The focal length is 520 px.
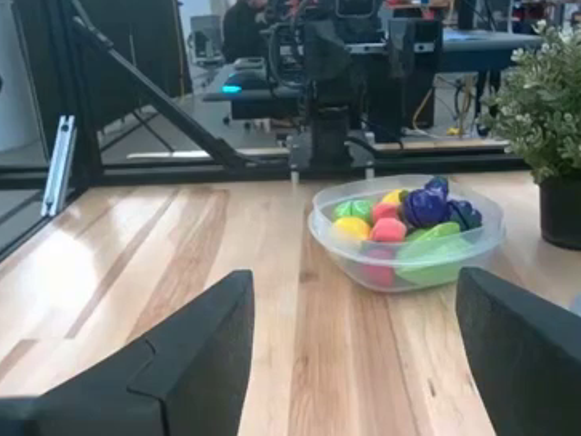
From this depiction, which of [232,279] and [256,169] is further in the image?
[256,169]

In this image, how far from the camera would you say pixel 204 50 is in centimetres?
420.1

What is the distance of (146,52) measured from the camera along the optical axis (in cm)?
393.5

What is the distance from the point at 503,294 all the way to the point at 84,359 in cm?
37.5

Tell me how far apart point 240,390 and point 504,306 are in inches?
1.86

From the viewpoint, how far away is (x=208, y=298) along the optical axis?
9.0cm

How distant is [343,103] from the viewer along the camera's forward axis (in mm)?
717

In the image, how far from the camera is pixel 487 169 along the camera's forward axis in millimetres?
740

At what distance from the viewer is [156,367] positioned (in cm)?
6.6

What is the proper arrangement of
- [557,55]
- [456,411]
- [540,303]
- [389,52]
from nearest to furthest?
[540,303]
[456,411]
[557,55]
[389,52]

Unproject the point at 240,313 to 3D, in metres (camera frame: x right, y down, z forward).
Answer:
(-0.008, 0.016, 0.090)

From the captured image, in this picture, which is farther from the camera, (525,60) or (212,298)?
(525,60)

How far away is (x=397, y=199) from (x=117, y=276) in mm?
286

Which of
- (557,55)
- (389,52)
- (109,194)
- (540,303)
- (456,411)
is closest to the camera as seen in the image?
(540,303)

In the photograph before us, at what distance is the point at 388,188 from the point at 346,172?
133mm

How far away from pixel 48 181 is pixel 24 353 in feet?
1.128

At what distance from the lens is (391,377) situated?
0.358 m

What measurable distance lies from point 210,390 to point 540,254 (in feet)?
1.632

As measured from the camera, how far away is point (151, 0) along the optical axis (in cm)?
394.2

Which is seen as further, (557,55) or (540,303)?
(557,55)

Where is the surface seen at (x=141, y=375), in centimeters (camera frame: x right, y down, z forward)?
(-1.8, 1.9, 6.4)

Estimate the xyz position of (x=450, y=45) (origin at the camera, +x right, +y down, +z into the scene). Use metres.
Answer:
(0.345, -0.371, 1.096)

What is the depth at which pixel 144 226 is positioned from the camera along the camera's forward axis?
2.047ft
